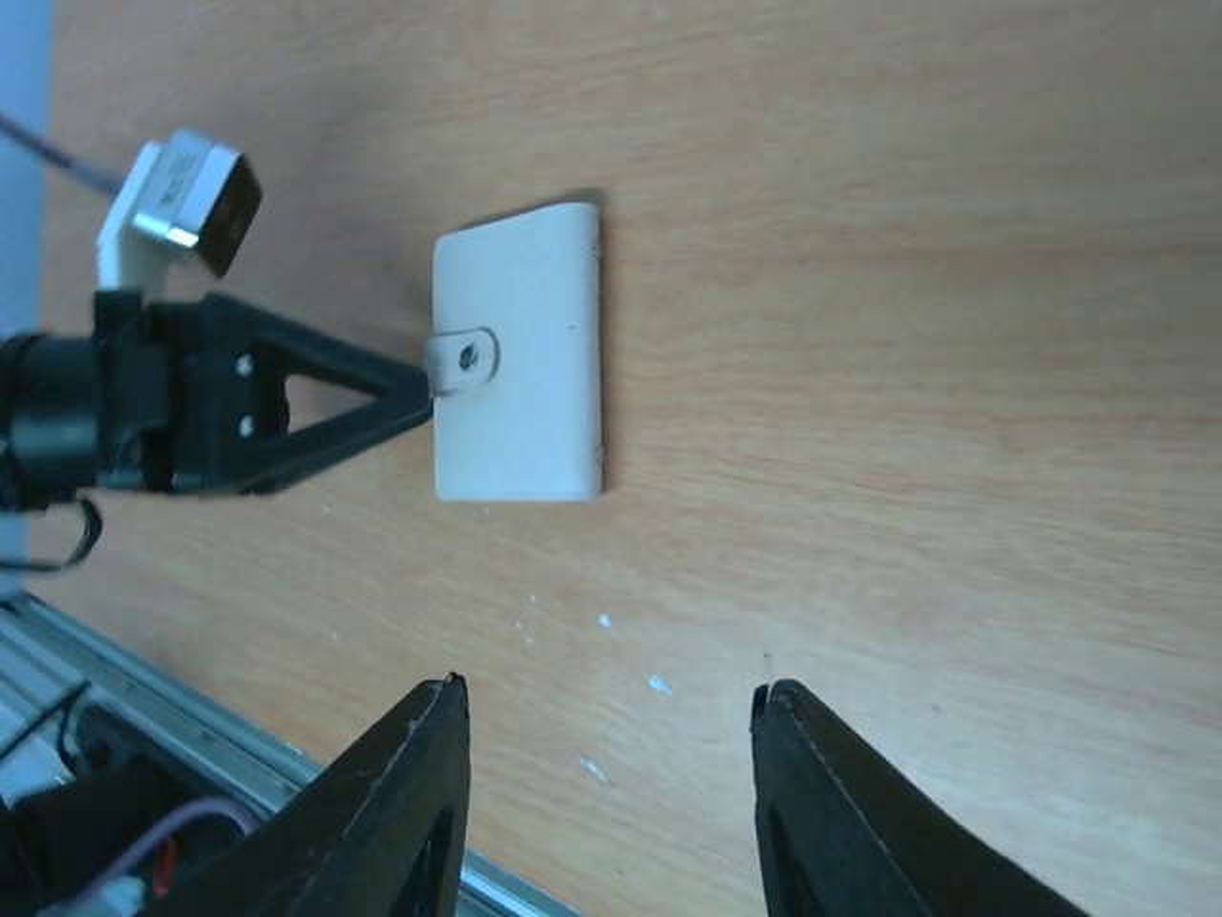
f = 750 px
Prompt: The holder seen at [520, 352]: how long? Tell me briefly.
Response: Best guess, 103 millimeters.

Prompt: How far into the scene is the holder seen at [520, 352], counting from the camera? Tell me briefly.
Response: I'd estimate 272 millimeters.

